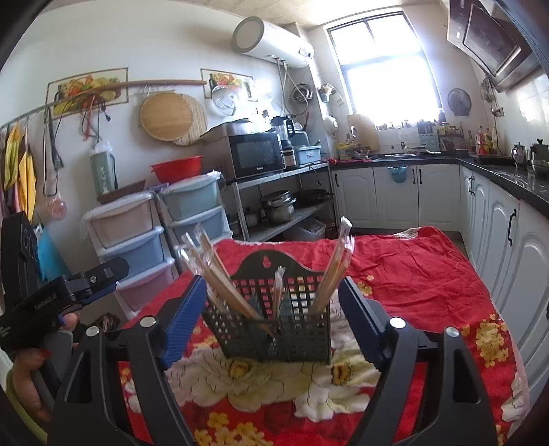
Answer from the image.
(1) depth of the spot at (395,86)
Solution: 1674 mm
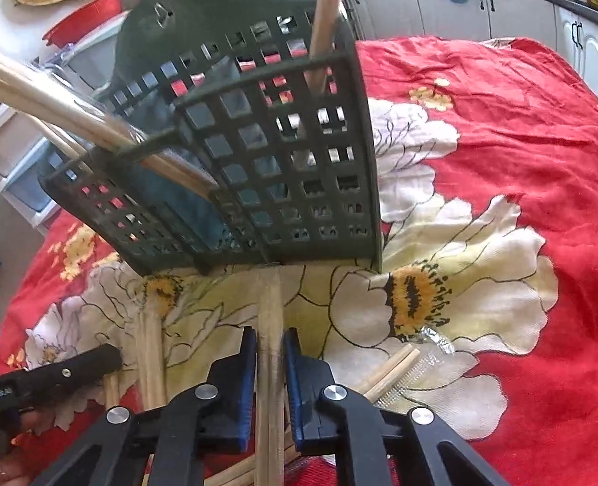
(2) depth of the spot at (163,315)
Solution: 153 mm
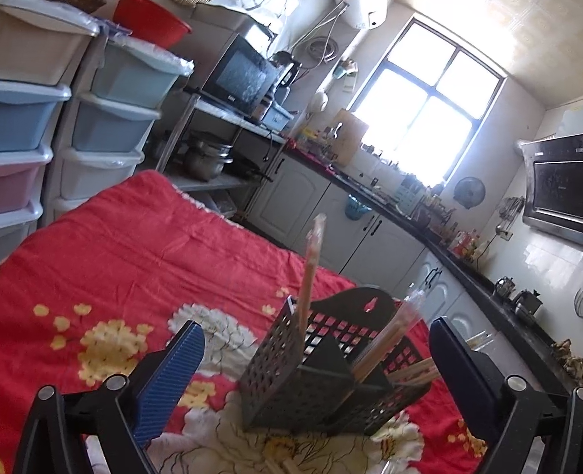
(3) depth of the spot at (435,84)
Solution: 2183 mm
